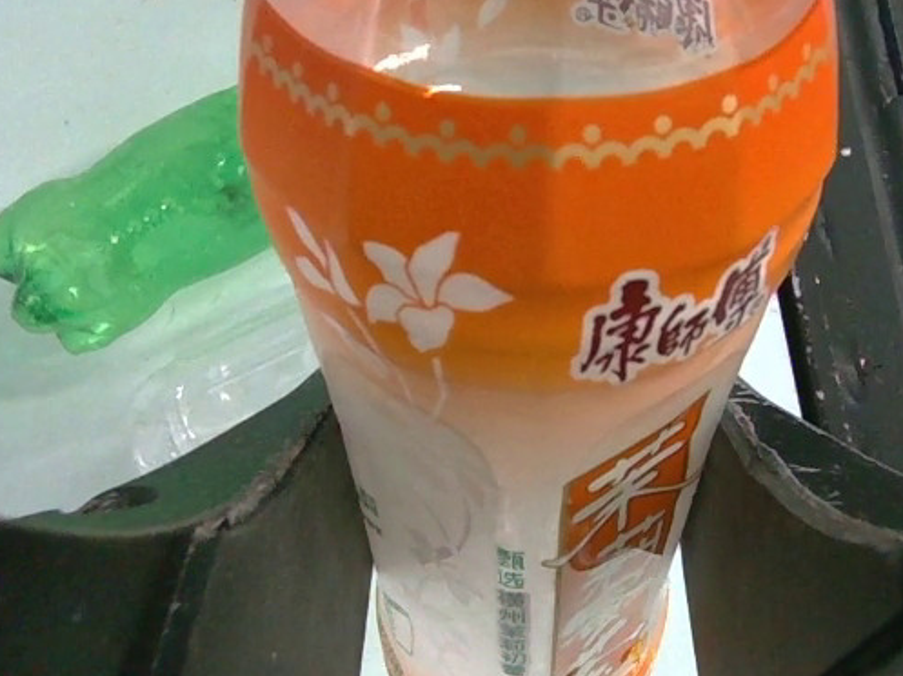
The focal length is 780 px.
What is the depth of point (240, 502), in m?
0.072
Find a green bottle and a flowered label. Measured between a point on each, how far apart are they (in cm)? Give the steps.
Green bottle: pixel (115, 235), depth ≈ 26.6 cm
Flowered label: pixel (651, 328), depth ≈ 6.8 cm
Difference in the image plane ≈ 15.8 cm
Depth difference = 26.6 − 6.8 = 19.8 cm
Total distance = √(difference in the image plane² + depth difference²) = √(15.8² + 19.8²) = 25.3 cm
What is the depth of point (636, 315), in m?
0.066
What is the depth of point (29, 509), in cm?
31.2
